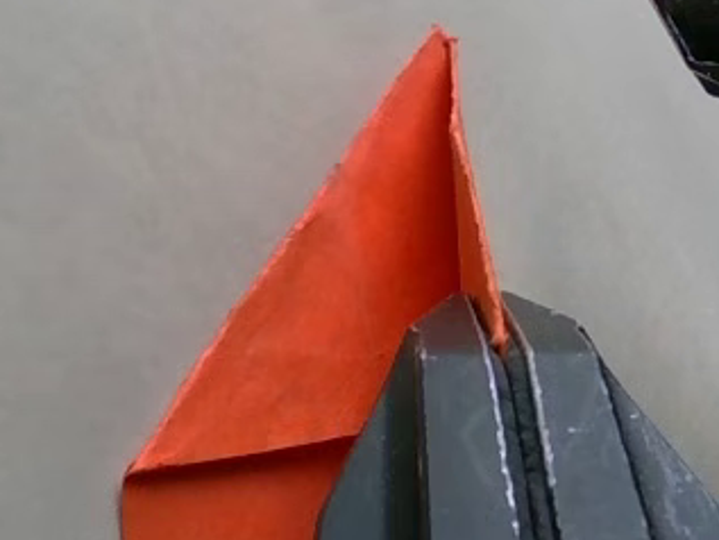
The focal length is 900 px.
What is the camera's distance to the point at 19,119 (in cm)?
11.5

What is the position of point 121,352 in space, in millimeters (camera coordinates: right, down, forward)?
(-29, 10, 111)

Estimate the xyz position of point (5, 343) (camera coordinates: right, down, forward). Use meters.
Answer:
(-0.040, 0.008, 0.103)

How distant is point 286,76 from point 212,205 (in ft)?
0.12

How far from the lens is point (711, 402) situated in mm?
261

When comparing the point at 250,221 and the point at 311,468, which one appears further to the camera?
the point at 250,221

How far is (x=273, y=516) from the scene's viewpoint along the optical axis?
0.345 ft

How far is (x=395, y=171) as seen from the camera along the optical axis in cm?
13.9

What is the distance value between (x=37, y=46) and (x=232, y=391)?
5.3 cm

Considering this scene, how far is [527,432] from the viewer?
69mm

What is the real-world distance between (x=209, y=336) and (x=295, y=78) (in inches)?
2.36

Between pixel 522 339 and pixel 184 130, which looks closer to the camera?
pixel 522 339

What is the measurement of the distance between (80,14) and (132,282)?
0.04 meters

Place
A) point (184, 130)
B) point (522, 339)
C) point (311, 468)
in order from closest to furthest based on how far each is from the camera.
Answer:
point (522, 339), point (311, 468), point (184, 130)

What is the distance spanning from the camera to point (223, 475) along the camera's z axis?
10.7 centimetres

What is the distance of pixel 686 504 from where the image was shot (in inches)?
2.55

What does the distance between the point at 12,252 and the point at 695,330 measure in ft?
0.72

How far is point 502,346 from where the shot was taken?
7.9 cm

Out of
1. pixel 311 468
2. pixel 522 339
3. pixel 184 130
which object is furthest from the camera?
pixel 184 130

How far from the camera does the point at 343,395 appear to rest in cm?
11.2

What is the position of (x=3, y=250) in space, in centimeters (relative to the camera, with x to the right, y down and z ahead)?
(-4.2, -0.2, 10.7)

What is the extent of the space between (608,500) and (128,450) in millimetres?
62
